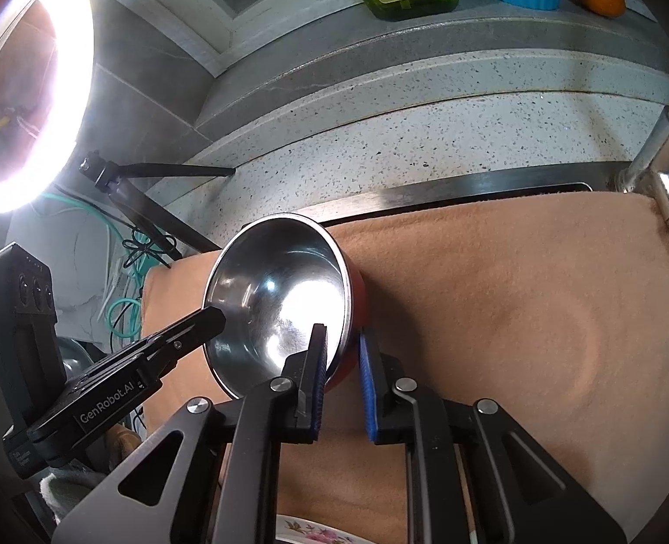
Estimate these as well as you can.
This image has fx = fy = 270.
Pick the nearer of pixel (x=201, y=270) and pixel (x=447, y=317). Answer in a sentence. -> Pixel (x=447, y=317) sits closer.
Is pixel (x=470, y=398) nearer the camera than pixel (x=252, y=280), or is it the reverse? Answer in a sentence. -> Pixel (x=470, y=398) sits closer.
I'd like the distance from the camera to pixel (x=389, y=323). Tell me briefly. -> About 6.3 in.
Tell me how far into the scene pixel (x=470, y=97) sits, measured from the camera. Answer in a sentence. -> Its depth is about 7.8 in.
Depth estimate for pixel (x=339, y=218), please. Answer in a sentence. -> That's 9.1 in.
